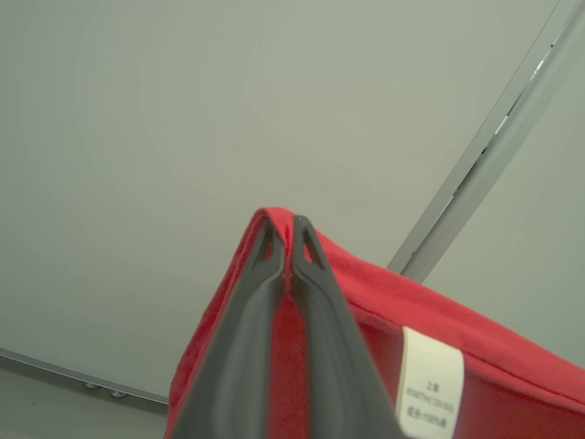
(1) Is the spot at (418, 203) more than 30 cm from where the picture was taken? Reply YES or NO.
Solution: YES
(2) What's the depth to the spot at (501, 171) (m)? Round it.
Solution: The spot at (501, 171) sits about 0.51 m away.
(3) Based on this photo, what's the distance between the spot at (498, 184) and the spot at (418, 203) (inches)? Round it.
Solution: ~6 in
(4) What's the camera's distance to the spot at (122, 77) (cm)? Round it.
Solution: I'd say 39 cm.
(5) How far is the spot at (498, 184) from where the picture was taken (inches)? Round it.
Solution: Its depth is about 20 in.
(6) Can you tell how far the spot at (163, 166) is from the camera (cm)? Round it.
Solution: Depth: 44 cm.
